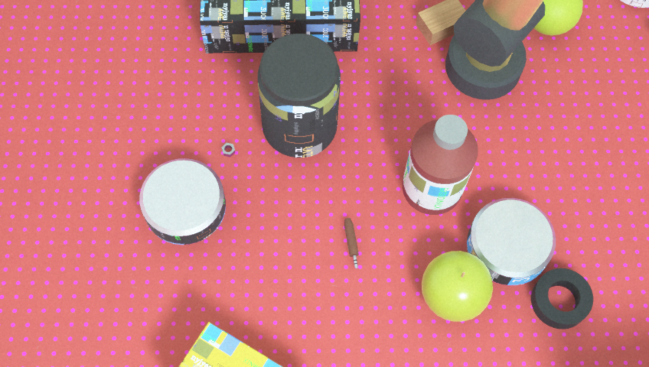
distance from camera to the jar at (299, 95), in cm? Return JSON.
Answer: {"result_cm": 85.8}
What distance is the plug at (351, 240) from the camera at, in cm? Return JSON.
Answer: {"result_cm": 92.7}
What's the depth of the block at (439, 20) in this frame, in cm? Return JSON.
Answer: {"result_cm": 101.8}
need distance the can at (512, 240) to the plug at (351, 240)
Measure in cm. Return JSON.
Answer: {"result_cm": 16.1}
What's the camera depth reading for the surface at (24, 340), in cm? Return JSON.
Answer: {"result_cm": 89.0}
